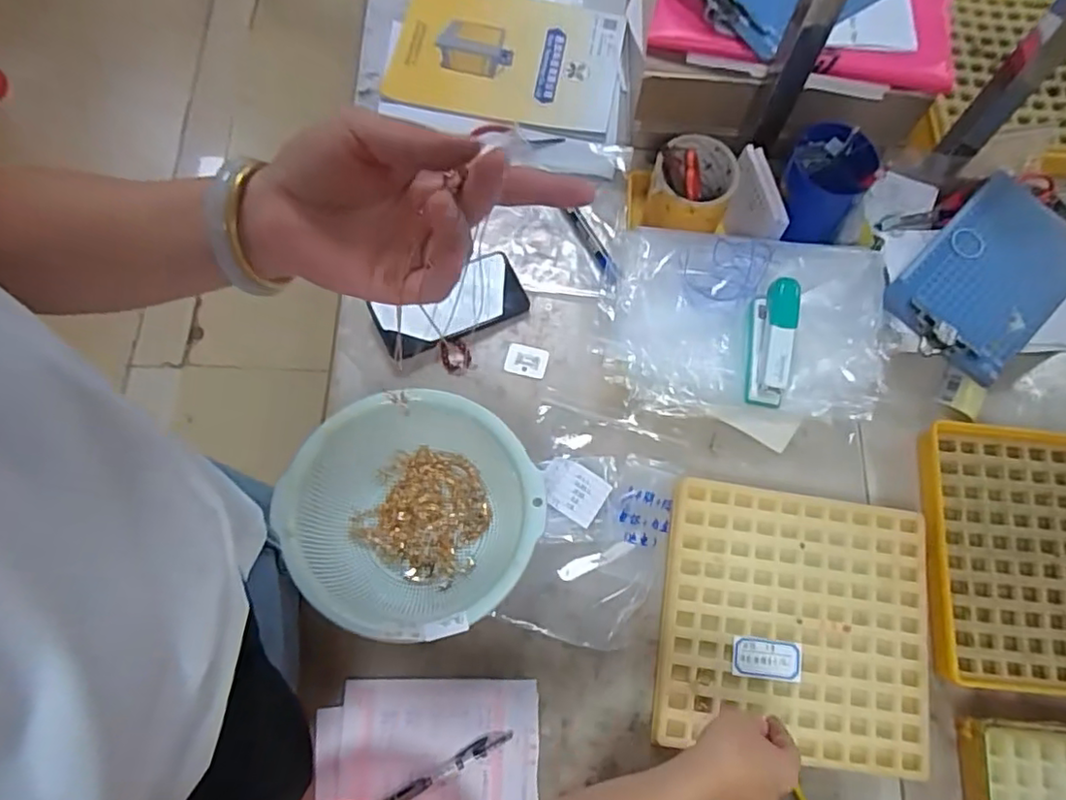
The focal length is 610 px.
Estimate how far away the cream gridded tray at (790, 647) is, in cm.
59.9
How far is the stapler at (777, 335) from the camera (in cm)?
62.0
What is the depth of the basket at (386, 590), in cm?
58.3
